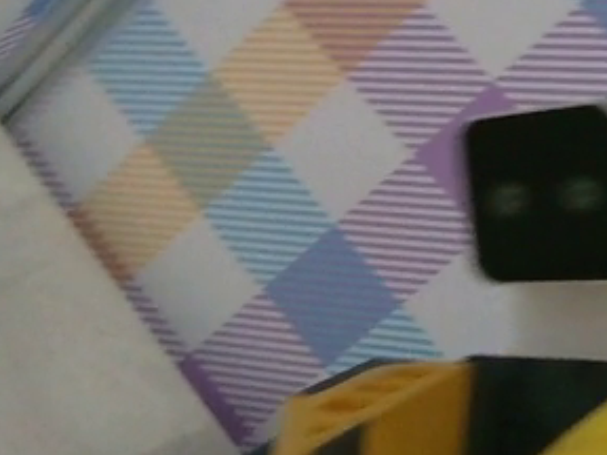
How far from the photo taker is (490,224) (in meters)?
0.199

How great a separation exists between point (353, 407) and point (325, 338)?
0.548 metres

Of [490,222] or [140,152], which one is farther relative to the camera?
[140,152]

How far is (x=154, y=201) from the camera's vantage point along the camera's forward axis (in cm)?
75.6

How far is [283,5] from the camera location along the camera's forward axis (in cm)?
71.1

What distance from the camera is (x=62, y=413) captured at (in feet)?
1.763

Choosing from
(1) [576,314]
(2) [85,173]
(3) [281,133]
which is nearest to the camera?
(1) [576,314]

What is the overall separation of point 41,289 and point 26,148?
8.96 inches

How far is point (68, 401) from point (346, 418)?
17.18 inches

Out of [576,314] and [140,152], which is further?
[140,152]

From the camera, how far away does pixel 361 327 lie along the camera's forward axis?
695 millimetres

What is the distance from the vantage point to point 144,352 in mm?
659

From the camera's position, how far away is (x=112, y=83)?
766mm

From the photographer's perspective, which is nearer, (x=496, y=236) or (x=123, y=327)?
(x=496, y=236)

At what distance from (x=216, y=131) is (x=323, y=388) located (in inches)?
22.94

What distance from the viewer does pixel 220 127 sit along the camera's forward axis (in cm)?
73.4

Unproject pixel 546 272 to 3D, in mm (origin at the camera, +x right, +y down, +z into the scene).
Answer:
(58, 11, 193)

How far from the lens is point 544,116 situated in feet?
0.616

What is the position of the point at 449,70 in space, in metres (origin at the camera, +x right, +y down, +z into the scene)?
(0.120, -0.128, 0.665)

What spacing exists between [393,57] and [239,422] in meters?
0.340

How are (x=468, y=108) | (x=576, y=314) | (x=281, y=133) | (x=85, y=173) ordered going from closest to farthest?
1. (x=576, y=314)
2. (x=468, y=108)
3. (x=281, y=133)
4. (x=85, y=173)

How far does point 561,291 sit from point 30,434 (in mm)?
394

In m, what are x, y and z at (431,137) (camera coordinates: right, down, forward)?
(0.105, -0.073, 0.672)
